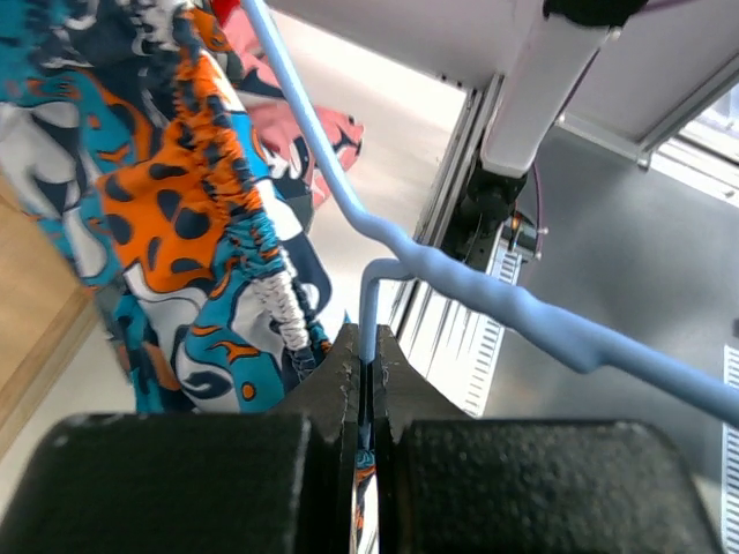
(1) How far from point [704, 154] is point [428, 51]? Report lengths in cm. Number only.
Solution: 52.5
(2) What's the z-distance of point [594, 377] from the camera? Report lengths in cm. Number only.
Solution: 59.0
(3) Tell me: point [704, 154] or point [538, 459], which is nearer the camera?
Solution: point [538, 459]
